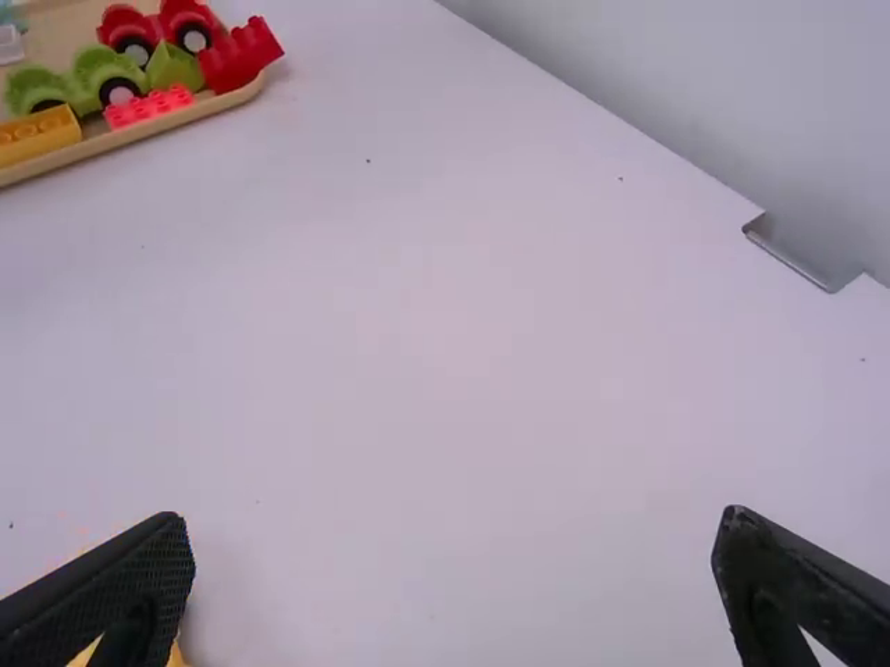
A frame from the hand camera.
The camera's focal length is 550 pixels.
**Question:** Lateral shift needed to align the end effector with the yellow block at [47, 131]? In millimeters, please.
**Answer:** left by 274

**Question:** How far off is the yellow block at [47, 131] from whoever took this picture? In millimeters, please.
**Answer:** 369

